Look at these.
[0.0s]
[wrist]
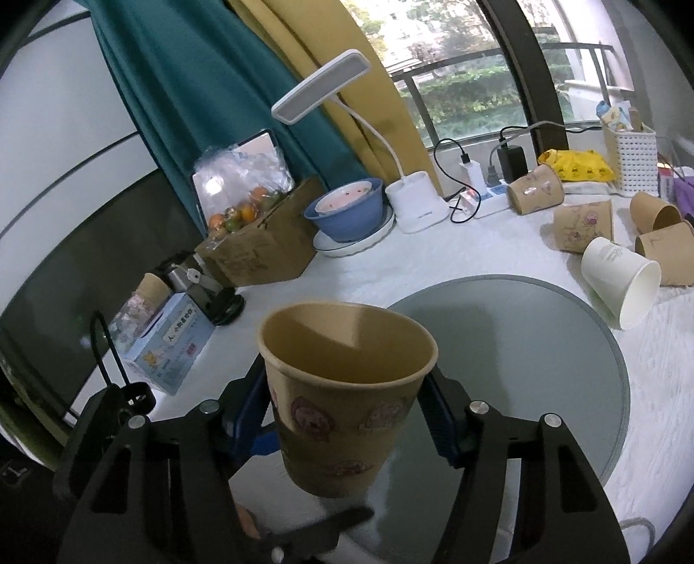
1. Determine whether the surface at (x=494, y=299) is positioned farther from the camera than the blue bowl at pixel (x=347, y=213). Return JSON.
{"value": false}
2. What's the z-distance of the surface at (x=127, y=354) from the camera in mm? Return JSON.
{"value_mm": 360}
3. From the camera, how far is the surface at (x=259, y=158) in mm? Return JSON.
{"value_mm": 520}
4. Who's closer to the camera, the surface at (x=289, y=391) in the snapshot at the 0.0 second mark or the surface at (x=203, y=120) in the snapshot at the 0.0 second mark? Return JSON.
{"value": "surface at (x=289, y=391) in the snapshot at the 0.0 second mark"}
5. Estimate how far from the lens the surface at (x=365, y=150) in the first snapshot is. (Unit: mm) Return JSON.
{"value_mm": 476}
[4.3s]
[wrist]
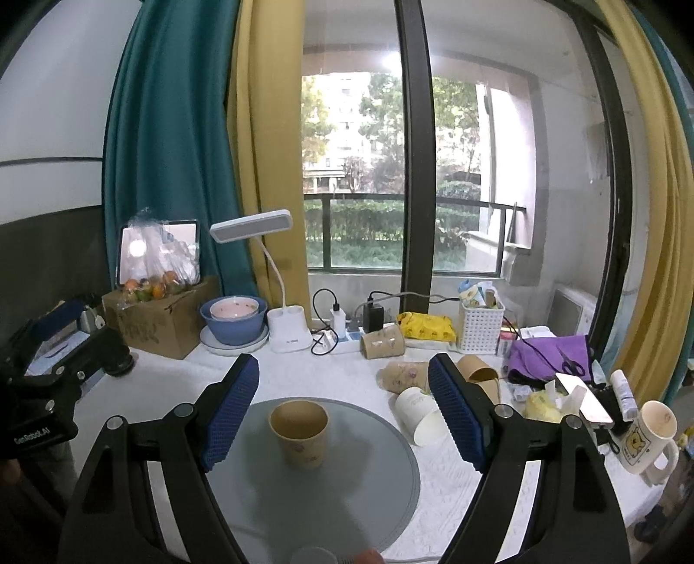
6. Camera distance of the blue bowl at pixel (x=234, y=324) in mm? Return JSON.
{"value_mm": 535}
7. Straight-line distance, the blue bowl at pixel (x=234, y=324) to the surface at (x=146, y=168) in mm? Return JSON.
{"value_mm": 535}
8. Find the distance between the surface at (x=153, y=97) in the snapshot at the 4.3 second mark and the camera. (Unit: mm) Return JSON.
{"value_mm": 459}
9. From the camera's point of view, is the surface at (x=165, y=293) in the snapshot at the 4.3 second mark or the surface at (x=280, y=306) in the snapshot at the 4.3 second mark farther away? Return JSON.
{"value": "surface at (x=280, y=306) in the snapshot at the 4.3 second mark"}
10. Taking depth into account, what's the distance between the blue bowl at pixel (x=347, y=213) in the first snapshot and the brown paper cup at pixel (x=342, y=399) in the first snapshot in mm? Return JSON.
{"value_mm": 405}
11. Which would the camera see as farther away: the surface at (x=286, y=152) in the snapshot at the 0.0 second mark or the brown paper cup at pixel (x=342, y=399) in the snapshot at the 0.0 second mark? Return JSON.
{"value": "surface at (x=286, y=152) in the snapshot at the 0.0 second mark"}
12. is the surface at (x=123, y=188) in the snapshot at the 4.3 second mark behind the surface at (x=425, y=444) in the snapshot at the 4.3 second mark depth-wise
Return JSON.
{"value": true}
